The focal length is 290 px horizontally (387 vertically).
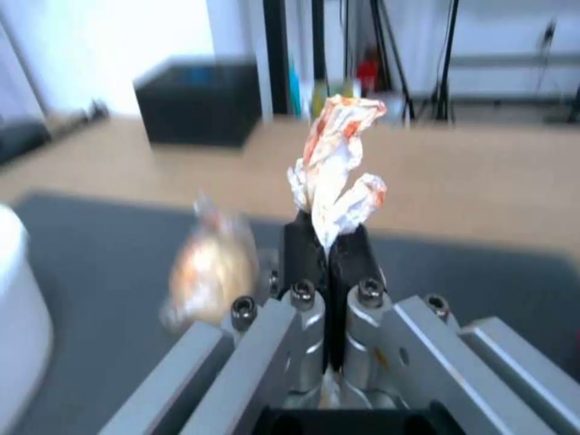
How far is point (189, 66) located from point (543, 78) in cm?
299.5

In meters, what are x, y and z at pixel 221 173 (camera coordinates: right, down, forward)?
(-0.112, -0.055, 0.490)

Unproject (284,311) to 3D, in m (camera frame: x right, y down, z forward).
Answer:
(-0.001, 0.019, 0.081)

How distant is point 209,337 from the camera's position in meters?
0.075

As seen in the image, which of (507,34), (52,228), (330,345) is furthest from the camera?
(507,34)

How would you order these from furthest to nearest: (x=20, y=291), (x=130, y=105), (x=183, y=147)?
(x=130, y=105) > (x=183, y=147) > (x=20, y=291)

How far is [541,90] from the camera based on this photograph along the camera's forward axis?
8.033 ft

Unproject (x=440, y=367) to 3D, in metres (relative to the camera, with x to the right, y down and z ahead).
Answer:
(0.033, 0.025, 0.065)

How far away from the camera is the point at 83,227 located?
41.8 centimetres

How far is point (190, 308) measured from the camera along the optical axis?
0.258 metres

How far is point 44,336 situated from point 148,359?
0.107 m

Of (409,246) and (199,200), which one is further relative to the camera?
(199,200)

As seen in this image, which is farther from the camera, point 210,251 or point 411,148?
point 411,148

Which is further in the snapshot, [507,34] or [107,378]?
[507,34]

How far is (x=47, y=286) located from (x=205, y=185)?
217mm

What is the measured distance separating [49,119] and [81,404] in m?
0.752

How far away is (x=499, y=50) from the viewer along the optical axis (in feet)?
7.947

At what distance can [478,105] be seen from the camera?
2539 millimetres

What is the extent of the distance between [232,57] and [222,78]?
179mm

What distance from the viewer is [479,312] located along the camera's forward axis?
0.278m

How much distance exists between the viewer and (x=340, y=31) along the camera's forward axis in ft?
5.356

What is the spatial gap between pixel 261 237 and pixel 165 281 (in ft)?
0.384

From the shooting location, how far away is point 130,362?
27.5cm
